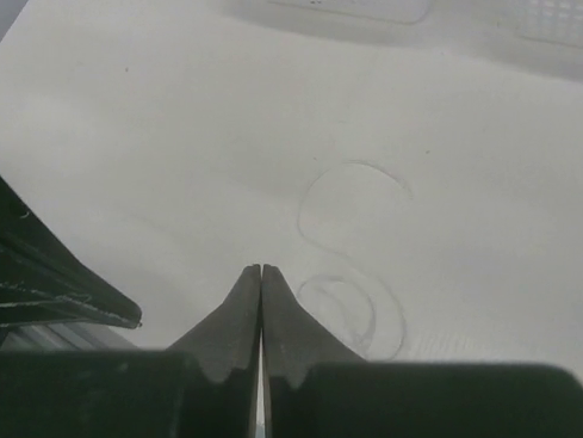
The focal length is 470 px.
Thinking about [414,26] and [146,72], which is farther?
[146,72]

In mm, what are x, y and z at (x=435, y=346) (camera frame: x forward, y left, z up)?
(343, -104, -93)

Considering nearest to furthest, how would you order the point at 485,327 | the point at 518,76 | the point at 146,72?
the point at 485,327 < the point at 518,76 < the point at 146,72

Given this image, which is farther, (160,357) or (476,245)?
(476,245)

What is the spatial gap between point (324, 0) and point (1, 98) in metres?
0.484

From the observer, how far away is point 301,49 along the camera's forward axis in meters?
0.489

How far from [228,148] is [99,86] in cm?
22.8

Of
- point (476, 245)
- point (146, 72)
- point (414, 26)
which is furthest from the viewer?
point (146, 72)

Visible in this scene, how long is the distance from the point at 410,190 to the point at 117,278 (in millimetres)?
293

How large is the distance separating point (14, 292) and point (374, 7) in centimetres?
38.8

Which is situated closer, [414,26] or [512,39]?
[512,39]

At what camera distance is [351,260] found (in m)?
0.386

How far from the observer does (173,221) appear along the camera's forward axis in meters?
0.458

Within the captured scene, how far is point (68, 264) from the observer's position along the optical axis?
0.213m

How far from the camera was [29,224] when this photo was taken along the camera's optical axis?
20.2cm

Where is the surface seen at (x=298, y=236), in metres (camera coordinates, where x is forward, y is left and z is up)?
(0.409, -0.006, -0.016)

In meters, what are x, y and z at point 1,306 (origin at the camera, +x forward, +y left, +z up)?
(0.219, 0.143, -0.043)

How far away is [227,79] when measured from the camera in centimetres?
50.6

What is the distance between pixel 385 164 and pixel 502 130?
0.314 ft

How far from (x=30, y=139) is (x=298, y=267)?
0.419 metres

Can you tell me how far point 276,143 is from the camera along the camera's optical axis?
17.85 inches

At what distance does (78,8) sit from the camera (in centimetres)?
65.7

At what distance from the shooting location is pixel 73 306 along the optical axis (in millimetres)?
220
